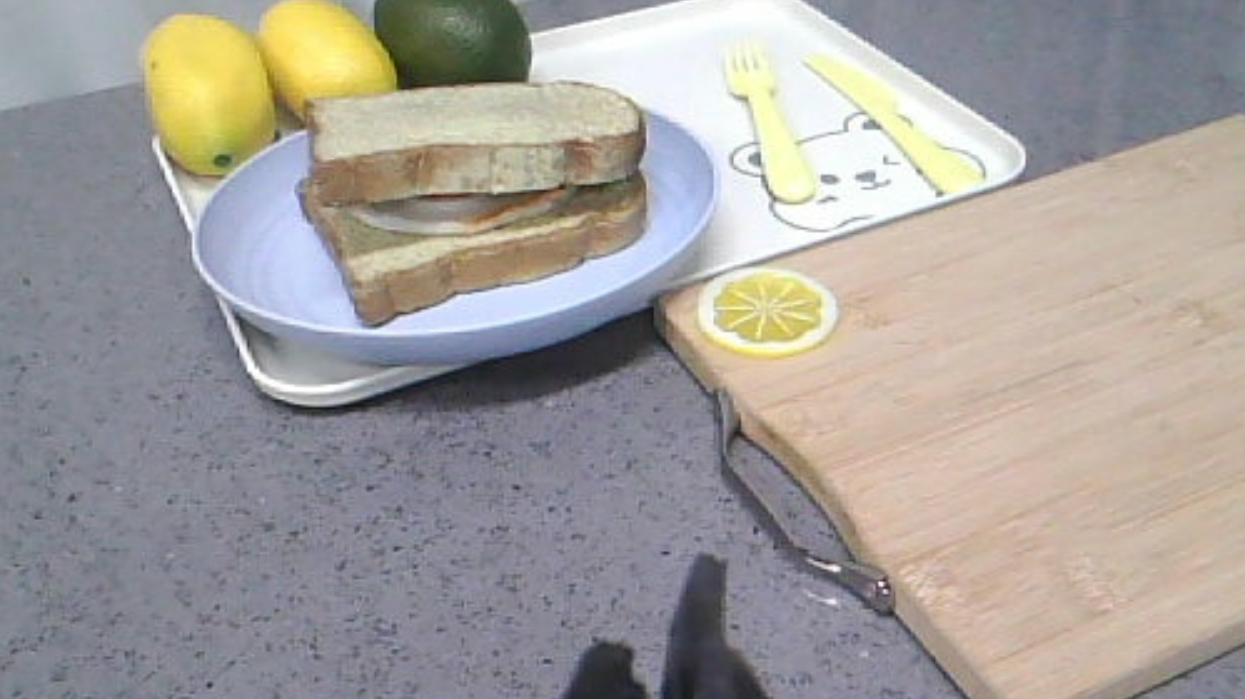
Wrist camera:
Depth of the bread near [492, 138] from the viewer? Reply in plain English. The bread near [492, 138] appears at a camera distance of 48.7 cm.
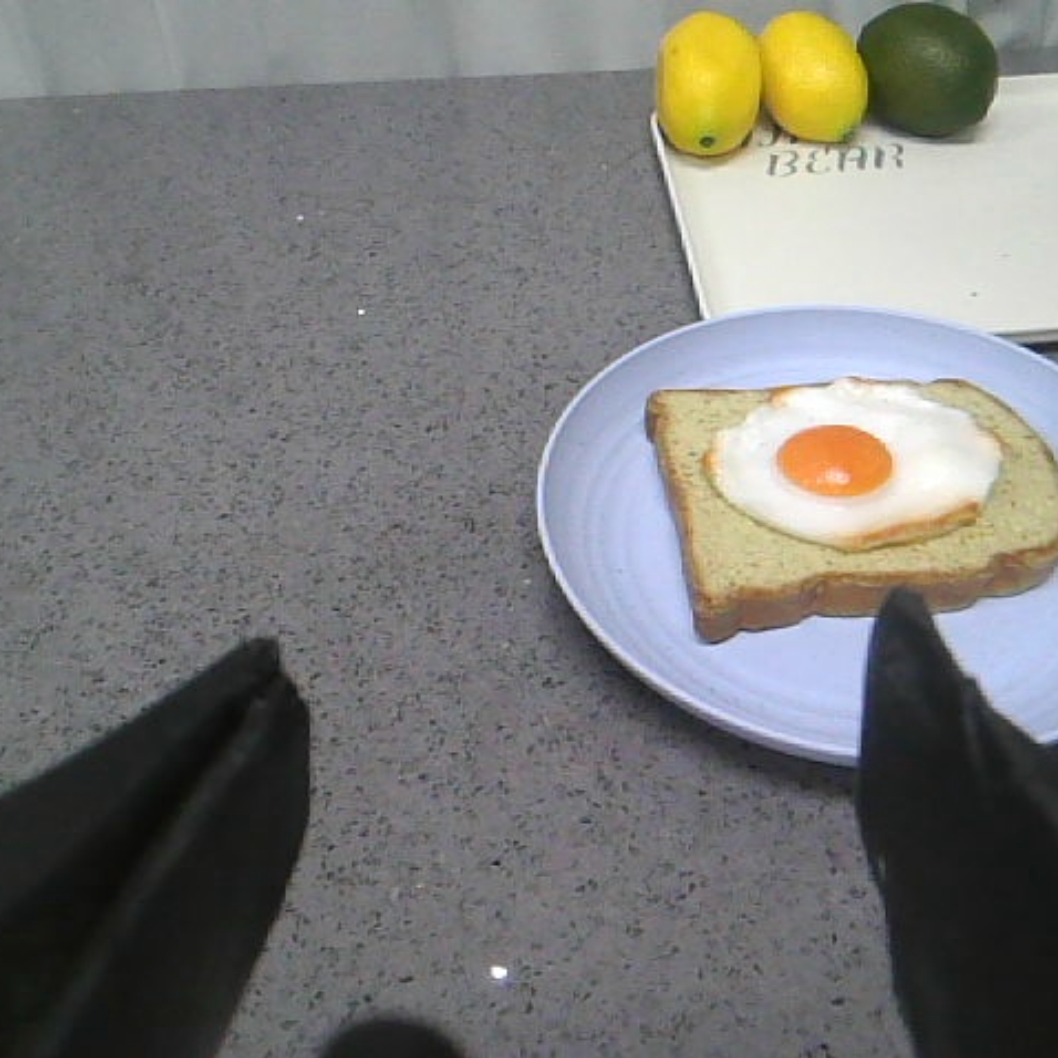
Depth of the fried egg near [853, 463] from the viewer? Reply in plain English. The fried egg near [853, 463] appears at a camera distance of 37.8 cm.
